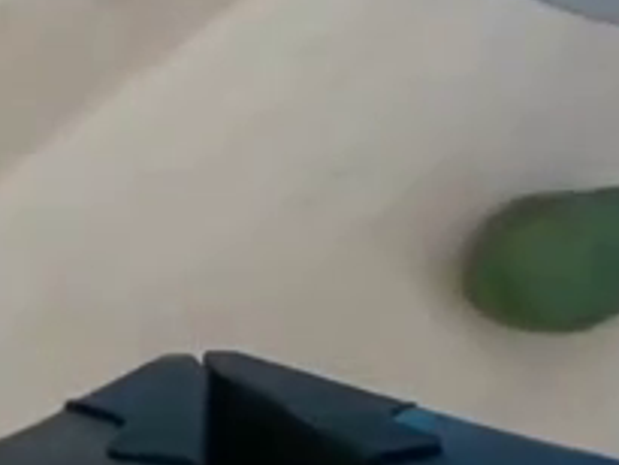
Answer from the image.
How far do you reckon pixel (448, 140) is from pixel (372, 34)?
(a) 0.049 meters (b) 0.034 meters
(a) 0.049 meters
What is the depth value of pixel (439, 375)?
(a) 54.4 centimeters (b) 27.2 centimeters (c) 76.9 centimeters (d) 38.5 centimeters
(d) 38.5 centimeters
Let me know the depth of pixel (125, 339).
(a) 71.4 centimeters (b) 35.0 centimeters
(b) 35.0 centimeters
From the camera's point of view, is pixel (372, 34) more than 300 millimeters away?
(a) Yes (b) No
(a) Yes
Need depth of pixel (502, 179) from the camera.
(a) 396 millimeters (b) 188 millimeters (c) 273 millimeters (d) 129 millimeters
(a) 396 millimeters
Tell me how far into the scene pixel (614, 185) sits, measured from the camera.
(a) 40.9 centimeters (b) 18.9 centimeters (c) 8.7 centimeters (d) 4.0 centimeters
(a) 40.9 centimeters
